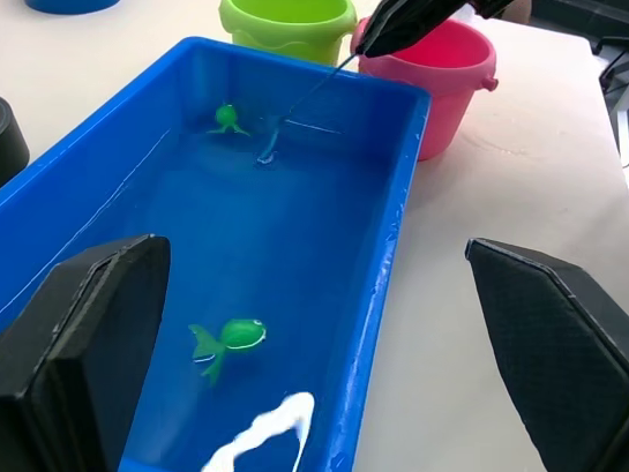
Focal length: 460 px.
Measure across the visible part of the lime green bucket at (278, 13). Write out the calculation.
True size ≈ 11.0 cm
Endpoints: (220, 0), (353, 30)
Size in the image = sqrt((353 - 220)^2 + (30 - 0)^2) = 136 px
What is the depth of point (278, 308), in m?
0.24
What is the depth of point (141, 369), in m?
0.08
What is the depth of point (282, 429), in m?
0.19
